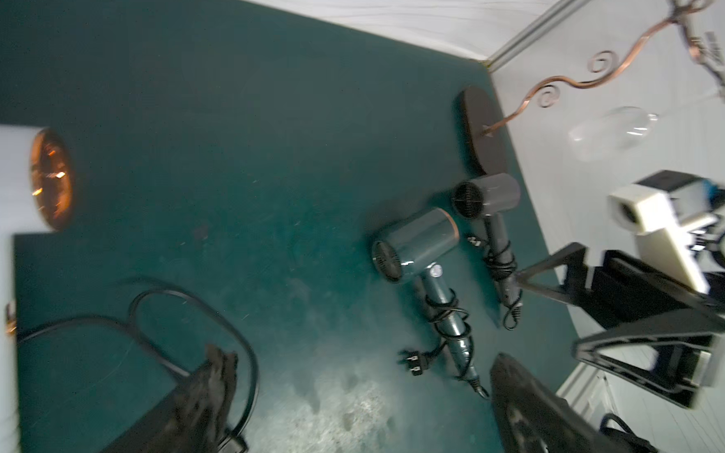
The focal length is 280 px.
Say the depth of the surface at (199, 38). 33.5 cm
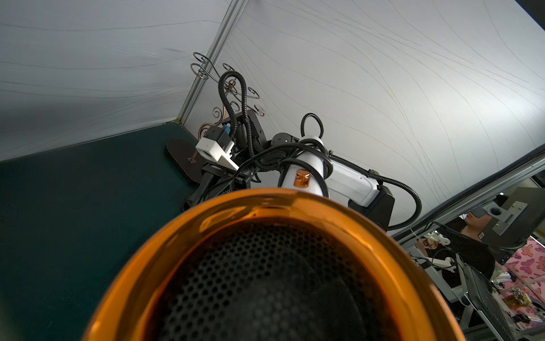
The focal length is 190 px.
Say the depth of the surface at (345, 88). 66.4 cm
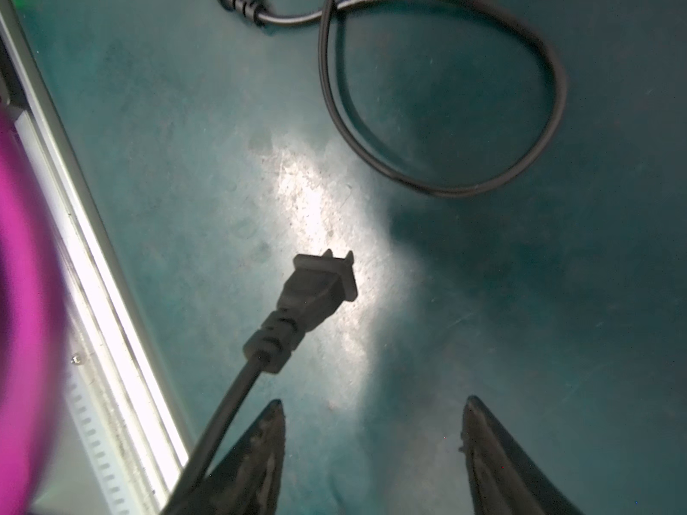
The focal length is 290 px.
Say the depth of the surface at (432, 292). 15.6 cm
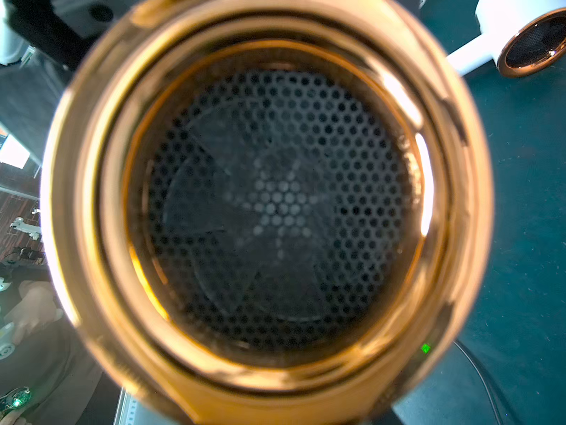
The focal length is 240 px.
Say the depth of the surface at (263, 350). 6.3 cm
